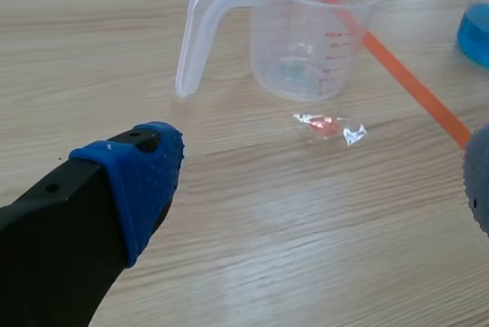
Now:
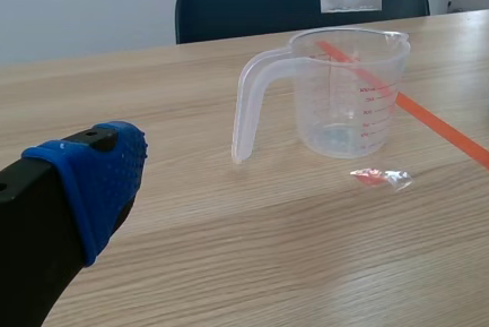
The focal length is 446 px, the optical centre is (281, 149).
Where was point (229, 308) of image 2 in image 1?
[167, 273]
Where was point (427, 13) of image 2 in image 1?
out of view
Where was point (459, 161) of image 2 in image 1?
[415, 114]
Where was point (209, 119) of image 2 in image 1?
[151, 35]
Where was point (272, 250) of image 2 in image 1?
[215, 206]
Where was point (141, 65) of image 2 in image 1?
out of view
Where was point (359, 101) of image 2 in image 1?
[323, 45]
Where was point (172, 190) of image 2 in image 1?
[105, 124]
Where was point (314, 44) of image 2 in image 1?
out of view
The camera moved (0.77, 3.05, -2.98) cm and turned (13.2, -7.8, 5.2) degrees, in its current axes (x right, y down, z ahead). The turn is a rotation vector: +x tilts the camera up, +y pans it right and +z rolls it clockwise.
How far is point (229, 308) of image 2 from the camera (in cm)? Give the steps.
In image 1: (167, 273)
Lens distortion: small
Corrected for the turn = (167, 273) rotated by (-13.2, 7.8, -5.2) degrees = (239, 397)
Parallax in y = 397 - 308 = 89 px
Pixels from centre = 397 - 149 = 248 px
Depth = (focal length × move down - pixels from centre × move ahead) / parallax = (446 × 3.05 - 248 × (-2.98)) / 89 = (1360.3 - (-739.04)) / 89 = 2099.34 / 89 = 23.6 cm
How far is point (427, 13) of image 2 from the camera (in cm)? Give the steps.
In image 1: out of view, so can't triangulate
Depth ≈ 77.2 cm
